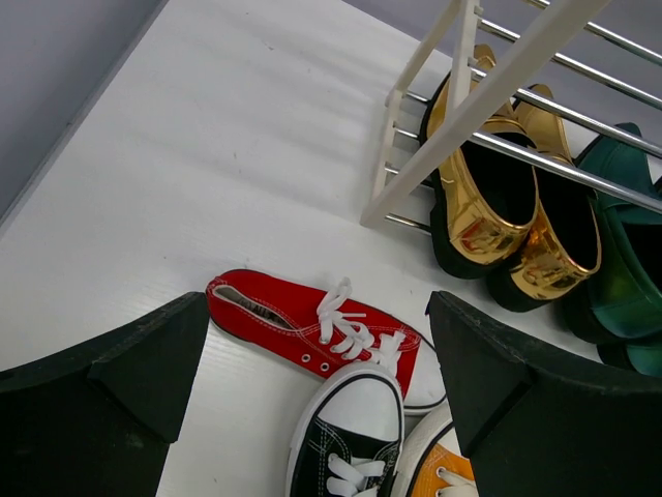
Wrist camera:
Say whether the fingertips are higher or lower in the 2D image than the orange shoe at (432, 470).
higher
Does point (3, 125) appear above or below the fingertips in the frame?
above
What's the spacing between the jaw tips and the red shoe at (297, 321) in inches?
8.3
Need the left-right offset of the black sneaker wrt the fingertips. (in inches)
0.6 right
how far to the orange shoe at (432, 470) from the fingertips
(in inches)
10.9
